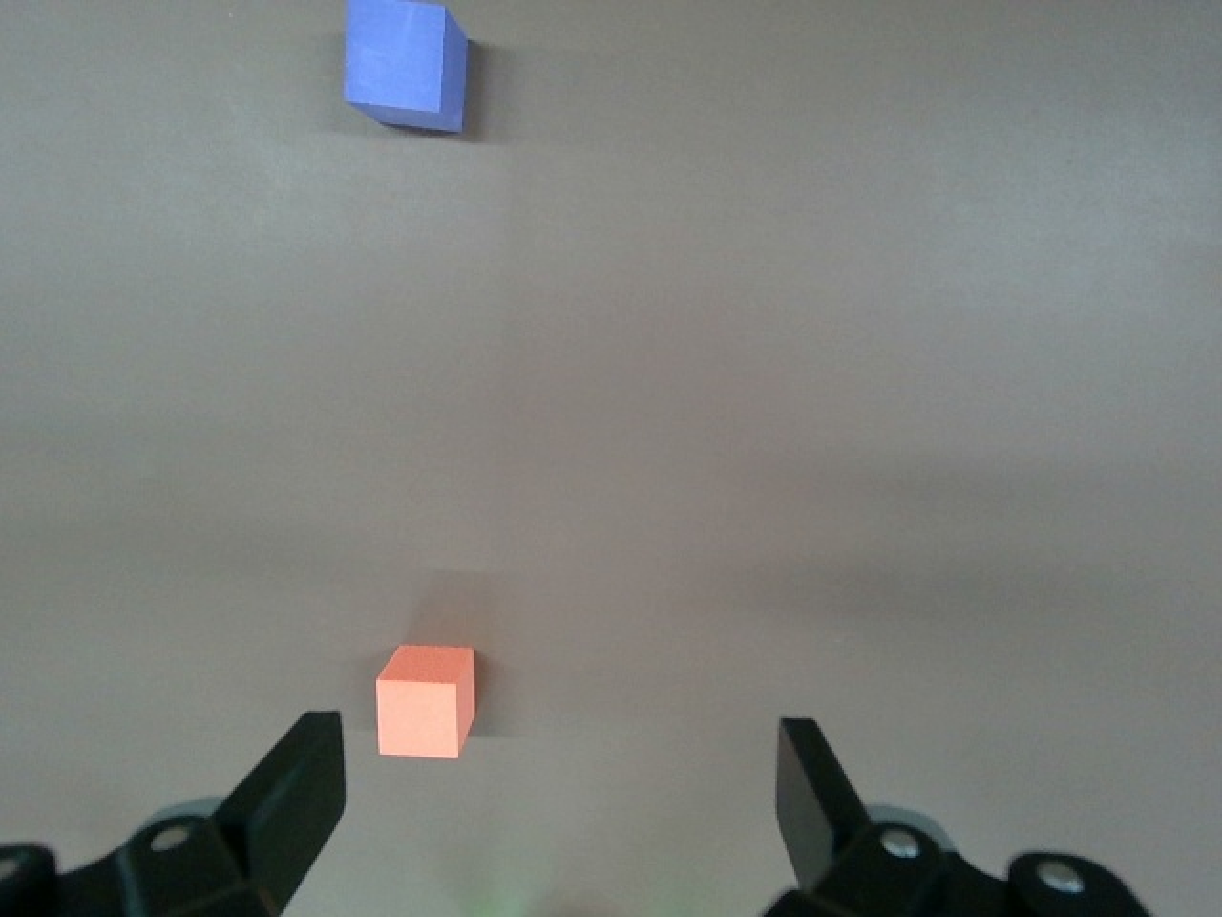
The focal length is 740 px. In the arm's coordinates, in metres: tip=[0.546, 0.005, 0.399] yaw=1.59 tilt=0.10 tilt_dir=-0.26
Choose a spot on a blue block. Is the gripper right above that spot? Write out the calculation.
Blue block: pixel (405, 65)
Spot straight below the gripper: (609, 430)
Gap right in the picture: about -0.120 m
Gap up in the picture: about 0.236 m
Picture right, in the arm's axes = (cos(yaw), sin(yaw)) = (cos(1.59), sin(1.59)) = (-0.019, 1.000)
Picture up, in the arm's axes = (-sin(yaw), cos(yaw)) = (-1.000, -0.019)
Move = gap right * picture right + gap up * picture up = -0.120 * (-0.019, 1.000) + 0.236 * (-1.000, -0.019) = (-0.234, -0.124) m
Target = tip + move = (0.546, 0.005) + (-0.234, -0.124) = (0.312, -0.119) m
Length of the move = sqrt((-0.234)^2 + (-0.124)^2) = 0.265 m
Lined up (within 0.02 m)? 0.265 >= 0.02, so no
